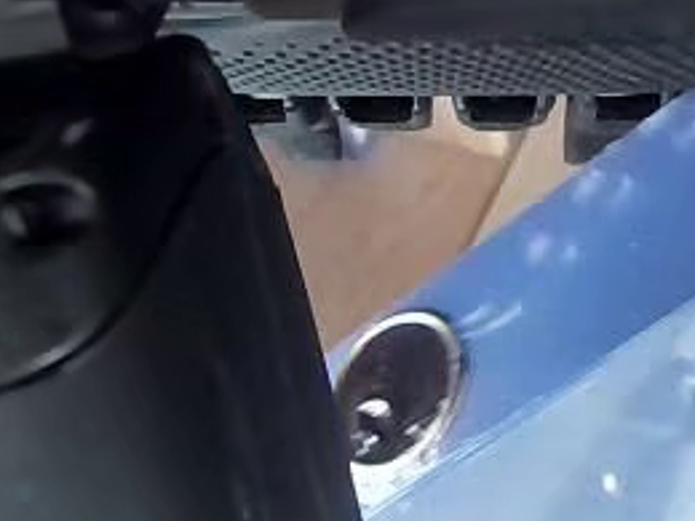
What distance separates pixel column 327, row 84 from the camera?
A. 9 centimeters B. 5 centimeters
A
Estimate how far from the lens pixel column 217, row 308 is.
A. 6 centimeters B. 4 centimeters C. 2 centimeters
A
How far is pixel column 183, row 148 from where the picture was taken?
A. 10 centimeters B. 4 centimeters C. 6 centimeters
C
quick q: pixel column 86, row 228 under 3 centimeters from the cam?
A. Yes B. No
B
